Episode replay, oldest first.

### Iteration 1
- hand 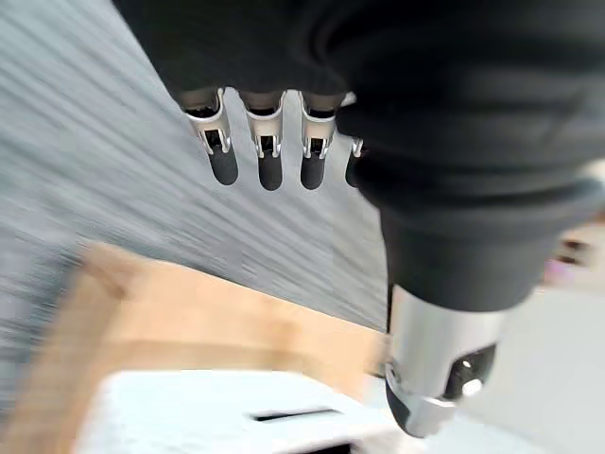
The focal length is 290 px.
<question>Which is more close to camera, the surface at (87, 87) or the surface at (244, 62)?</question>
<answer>surface at (244, 62)</answer>
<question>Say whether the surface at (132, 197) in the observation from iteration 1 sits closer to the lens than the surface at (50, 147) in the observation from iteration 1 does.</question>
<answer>Nope.</answer>
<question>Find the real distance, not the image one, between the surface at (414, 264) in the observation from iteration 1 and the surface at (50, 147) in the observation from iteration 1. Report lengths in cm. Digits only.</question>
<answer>63.7</answer>

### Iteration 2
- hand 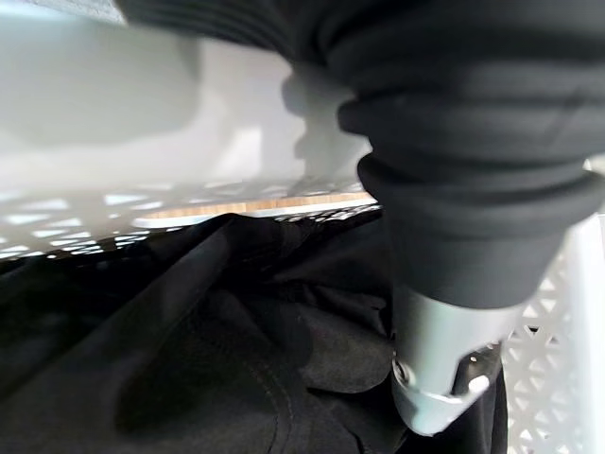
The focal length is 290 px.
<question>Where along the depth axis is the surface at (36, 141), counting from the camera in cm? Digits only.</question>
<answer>4.5</answer>
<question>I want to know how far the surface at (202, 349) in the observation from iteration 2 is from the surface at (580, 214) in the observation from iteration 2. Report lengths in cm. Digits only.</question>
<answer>10.8</answer>

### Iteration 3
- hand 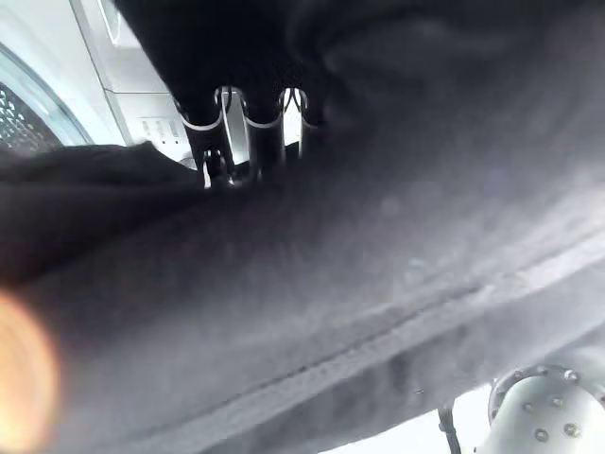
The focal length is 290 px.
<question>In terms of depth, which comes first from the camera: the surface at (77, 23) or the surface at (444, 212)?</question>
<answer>surface at (444, 212)</answer>
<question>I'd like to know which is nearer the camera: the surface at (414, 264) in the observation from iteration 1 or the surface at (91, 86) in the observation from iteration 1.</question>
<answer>surface at (414, 264) in the observation from iteration 1</answer>
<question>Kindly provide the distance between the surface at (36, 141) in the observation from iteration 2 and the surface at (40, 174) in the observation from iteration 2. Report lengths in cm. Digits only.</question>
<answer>0.6</answer>
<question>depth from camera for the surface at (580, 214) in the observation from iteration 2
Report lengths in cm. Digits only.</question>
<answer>4.7</answer>
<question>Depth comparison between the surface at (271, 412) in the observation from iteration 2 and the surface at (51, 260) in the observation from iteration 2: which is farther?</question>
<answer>surface at (51, 260) in the observation from iteration 2</answer>
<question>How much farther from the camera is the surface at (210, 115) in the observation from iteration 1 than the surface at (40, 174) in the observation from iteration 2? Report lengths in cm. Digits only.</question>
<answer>7.5</answer>
